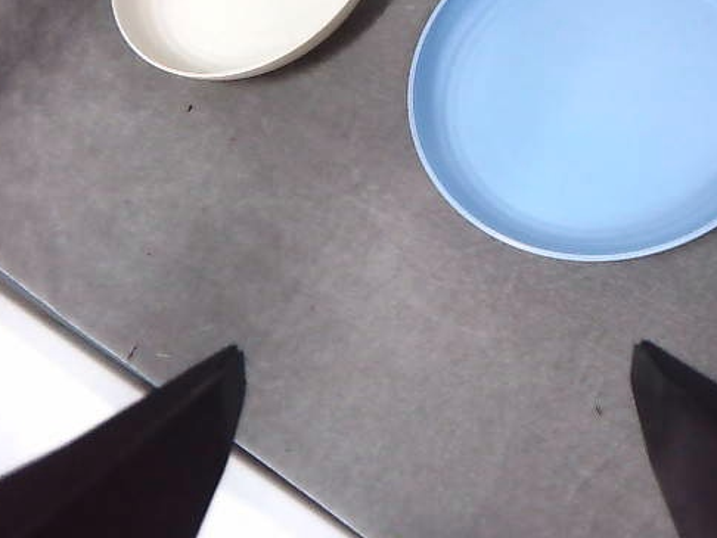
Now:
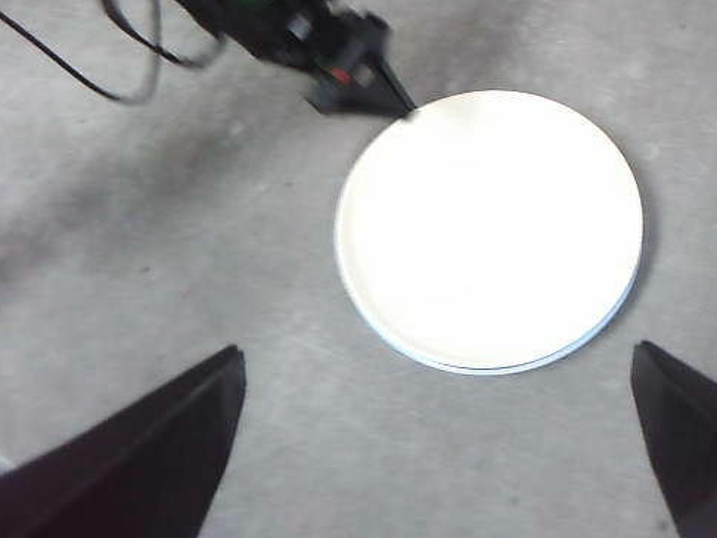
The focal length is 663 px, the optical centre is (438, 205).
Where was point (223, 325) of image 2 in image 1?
[273, 176]
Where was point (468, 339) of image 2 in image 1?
[556, 214]
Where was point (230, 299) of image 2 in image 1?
[280, 149]
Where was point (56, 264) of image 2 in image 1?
[97, 98]
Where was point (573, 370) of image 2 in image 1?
[688, 261]
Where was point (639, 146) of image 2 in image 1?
out of view
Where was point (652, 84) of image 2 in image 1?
out of view
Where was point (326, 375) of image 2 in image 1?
[385, 243]
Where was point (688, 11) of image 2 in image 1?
out of view
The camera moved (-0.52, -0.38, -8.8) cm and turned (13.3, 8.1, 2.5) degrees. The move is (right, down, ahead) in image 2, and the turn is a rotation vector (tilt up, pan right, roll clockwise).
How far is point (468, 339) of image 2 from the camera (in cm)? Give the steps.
Same point in image 1: (556, 214)
Lens distortion: small
With the camera's turn undone = (556, 214) rotated by (-13.3, -8.1, -2.5) degrees = (466, 367)
Disparity in y = 367 - 339 = 28 px
Pixels from centre = 367 - 205 = 162 px
Depth = (focal length * move down - pixels from centre * move ahead) / disparity = (663 * (-0.38) - 162 * (-8.8)) / 28 = (-251.94 - (-1425.6)) / 28 = 1173.66 / 28 = 41.9 cm
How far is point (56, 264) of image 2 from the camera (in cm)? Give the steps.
Same point in image 1: (97, 98)
Lens distortion: small
With the camera's turn undone = (97, 98) rotated by (-13.3, -8.1, -2.5) degrees = (-30, 269)
Disparity in x = -30 - 56 = -86 px
Pixels from centre = -30 - 438 = -468 px
Depth = (focal length * move right - pixels from centre * move ahead) / disparity = (663 * (-0.52) - (-468) * (-8.8)) / (-86) = (-344.76 - 4118.4) / (-86) = -4463.16 / (-86) = 51.9 cm
